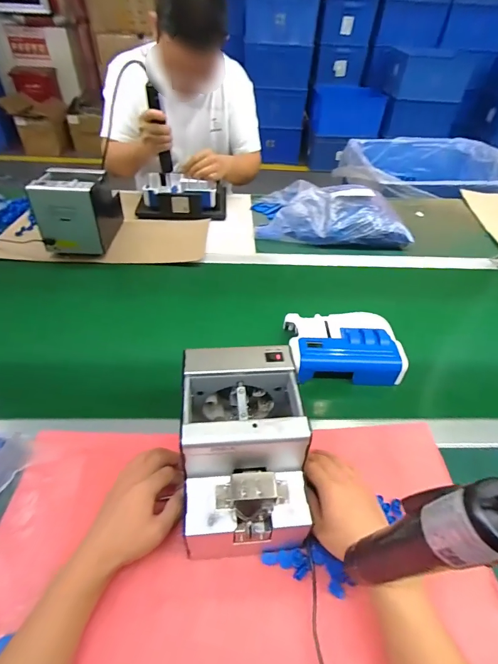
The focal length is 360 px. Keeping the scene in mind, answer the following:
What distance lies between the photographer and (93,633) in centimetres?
33.2

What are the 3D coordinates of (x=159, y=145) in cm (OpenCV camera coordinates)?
(-21.9, -45.5, 88.7)

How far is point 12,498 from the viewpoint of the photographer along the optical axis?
1.359ft

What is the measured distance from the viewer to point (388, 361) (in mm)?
557

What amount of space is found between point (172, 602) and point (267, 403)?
227 millimetres

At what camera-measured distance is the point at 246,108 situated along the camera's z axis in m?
1.102

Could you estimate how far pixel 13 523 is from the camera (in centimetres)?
40.2

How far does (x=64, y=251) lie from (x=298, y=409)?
662 mm

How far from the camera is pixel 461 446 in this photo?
1.809 feet

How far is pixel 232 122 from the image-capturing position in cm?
110.1

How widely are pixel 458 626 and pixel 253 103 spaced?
49.63 inches

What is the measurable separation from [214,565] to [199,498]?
87 millimetres

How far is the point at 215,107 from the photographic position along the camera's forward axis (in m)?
1.079

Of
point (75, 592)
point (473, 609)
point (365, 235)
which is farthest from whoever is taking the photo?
point (365, 235)

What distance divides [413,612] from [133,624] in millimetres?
258

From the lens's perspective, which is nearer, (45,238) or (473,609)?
(473,609)

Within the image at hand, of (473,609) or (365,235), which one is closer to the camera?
(473,609)

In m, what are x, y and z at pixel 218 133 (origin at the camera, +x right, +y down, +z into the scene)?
(-0.094, -0.615, 1.123)

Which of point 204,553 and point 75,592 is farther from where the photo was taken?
point 204,553

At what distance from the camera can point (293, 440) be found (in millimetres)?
343

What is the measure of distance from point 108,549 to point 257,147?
3.759ft

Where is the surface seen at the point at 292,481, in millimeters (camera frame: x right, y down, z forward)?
(45, 154, 374)

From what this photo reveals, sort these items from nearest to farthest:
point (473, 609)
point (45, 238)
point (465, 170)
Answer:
point (473, 609)
point (45, 238)
point (465, 170)
